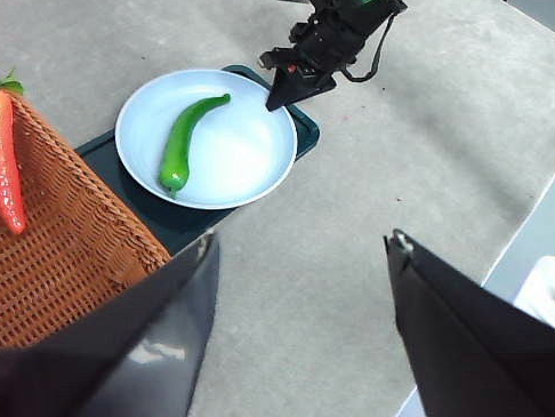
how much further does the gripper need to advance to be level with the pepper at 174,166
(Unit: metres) 0.396 metres
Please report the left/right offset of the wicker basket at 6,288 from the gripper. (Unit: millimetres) left: 261 millimetres
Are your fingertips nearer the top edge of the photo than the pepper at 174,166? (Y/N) N
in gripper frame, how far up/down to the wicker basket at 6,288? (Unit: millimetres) down: 206 millimetres
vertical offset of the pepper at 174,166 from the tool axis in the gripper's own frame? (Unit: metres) down: 0.145 metres
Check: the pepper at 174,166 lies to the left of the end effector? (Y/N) Y
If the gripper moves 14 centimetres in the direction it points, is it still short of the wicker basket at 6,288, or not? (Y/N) Y
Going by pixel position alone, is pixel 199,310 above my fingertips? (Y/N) N
